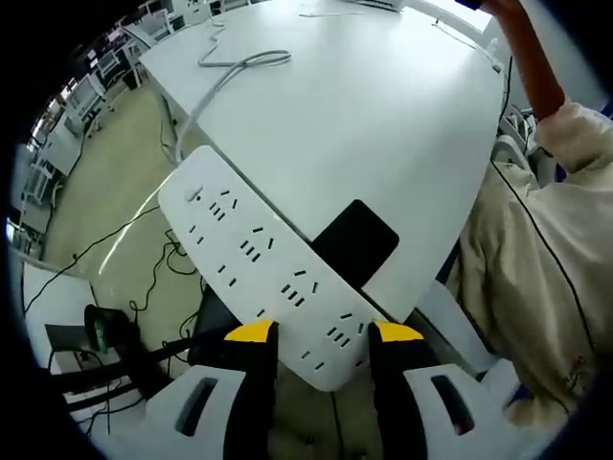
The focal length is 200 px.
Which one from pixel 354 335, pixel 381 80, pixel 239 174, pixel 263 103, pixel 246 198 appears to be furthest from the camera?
pixel 381 80

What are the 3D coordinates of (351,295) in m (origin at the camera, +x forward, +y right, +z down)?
(0.129, 0.022, 0.043)

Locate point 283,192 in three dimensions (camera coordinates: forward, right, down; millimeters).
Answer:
(161, -30, -32)

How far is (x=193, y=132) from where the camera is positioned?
7.29 inches

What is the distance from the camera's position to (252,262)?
133 mm

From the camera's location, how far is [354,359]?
0.389ft

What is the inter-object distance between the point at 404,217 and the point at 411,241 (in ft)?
0.073

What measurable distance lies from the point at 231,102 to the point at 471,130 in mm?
341

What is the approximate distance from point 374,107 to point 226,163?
175 mm

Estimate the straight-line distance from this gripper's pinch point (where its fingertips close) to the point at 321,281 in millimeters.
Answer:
19

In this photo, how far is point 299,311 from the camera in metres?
0.126

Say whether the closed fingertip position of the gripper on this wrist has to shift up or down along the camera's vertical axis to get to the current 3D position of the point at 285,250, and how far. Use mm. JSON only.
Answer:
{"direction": "up", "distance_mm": 37}

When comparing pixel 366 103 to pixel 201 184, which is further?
pixel 366 103

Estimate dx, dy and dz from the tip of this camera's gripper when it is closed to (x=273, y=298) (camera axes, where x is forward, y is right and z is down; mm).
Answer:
(4, -28, -5)

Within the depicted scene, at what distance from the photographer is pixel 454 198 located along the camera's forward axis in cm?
17.3

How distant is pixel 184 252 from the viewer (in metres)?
0.866

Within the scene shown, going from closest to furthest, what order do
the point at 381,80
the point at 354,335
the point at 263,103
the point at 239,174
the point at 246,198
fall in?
the point at 354,335
the point at 246,198
the point at 239,174
the point at 263,103
the point at 381,80

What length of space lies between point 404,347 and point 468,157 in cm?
24.4

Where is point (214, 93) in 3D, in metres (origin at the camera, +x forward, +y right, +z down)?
(0.197, -0.143, -0.185)

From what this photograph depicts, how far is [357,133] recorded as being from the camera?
184 mm

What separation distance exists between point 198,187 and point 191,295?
3.063 ft

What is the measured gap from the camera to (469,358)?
0.711 feet

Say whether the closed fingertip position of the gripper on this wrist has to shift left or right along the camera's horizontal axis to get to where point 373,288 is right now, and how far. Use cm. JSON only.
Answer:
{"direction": "right", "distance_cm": 4.3}

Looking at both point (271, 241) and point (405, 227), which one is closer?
point (271, 241)

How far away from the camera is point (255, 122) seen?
182 millimetres

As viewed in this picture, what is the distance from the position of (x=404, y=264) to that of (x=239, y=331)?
0.425ft
